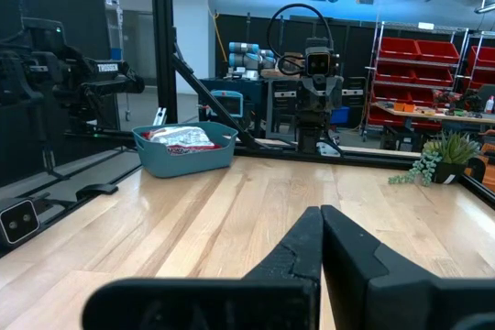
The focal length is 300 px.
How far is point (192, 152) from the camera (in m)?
0.597
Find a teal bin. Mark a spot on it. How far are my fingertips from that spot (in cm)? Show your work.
Where the fingertips would meet: at (318, 218), depth ≈ 10.9 cm
Teal bin: at (166, 165), depth ≈ 57.7 cm
Forward = object depth - fingertip depth = 57.7 - 10.9 = 46.8 cm
Right of the fingertips ≈ -25.0 cm
Down from the fingertips ≈ -2.2 cm
Distance = √(forward² + right² + down²) = √(46.8² + (-25.0)² + (-2.2)²) = 53.1 cm
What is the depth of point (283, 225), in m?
0.457
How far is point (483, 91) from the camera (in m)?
3.297
